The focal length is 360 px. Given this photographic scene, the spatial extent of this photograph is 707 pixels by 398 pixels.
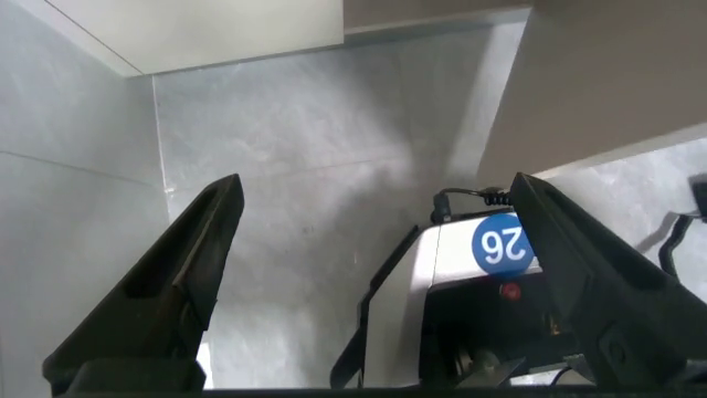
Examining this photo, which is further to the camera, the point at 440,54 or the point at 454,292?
the point at 440,54

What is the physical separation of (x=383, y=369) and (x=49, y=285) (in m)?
0.482

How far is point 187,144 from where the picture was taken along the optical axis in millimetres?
819

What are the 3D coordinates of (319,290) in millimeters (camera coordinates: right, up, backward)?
(-72, -189, -792)

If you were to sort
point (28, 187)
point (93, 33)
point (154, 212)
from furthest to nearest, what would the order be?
1. point (154, 212)
2. point (93, 33)
3. point (28, 187)

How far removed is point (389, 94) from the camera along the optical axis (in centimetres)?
82.2

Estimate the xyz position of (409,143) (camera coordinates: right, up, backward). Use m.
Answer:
(0.127, 0.136, -0.816)

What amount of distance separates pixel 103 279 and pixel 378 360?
46.5 cm

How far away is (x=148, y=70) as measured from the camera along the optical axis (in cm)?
71.8

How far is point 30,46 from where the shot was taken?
511 millimetres

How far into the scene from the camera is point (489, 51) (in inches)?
32.63

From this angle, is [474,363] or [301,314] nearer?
[474,363]

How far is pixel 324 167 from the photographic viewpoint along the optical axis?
0.810 metres

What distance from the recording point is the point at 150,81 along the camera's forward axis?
2.640ft

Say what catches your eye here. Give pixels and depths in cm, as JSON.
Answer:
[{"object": "grey floor", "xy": [309, 166], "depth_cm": 81.1}]

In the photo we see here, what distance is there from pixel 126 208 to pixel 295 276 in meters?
0.356

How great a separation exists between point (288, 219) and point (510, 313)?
47.8 cm

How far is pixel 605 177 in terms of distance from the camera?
824mm
